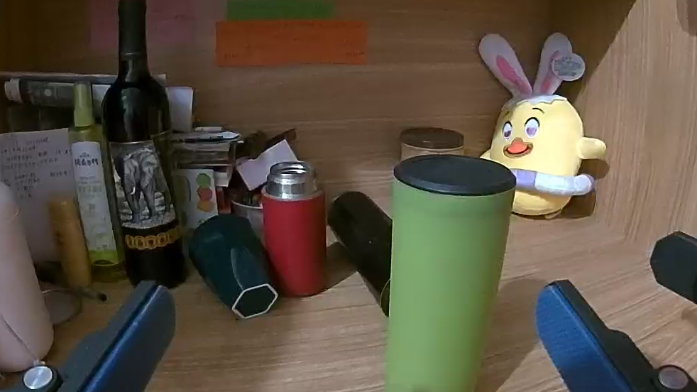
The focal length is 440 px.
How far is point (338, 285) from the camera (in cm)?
44.3
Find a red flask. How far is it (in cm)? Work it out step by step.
Location: (294, 227)
Opposite edges: (264, 231), (325, 227)
Size in pixels = √((325 − 264)² + (231 − 227)²) = 61 px
True size ≈ 5.9 cm
Distance from the camera = focal length × true size / size in pixels = 440 × 5.9 / 61 = 42.6 cm
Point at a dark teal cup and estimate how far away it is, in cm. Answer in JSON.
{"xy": [236, 270], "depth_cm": 37.3}
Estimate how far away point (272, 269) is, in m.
0.411
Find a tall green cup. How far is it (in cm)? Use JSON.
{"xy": [444, 298], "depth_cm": 21.7}
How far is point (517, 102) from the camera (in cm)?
60.3
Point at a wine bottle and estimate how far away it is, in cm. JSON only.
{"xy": [140, 156], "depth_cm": 37.0}
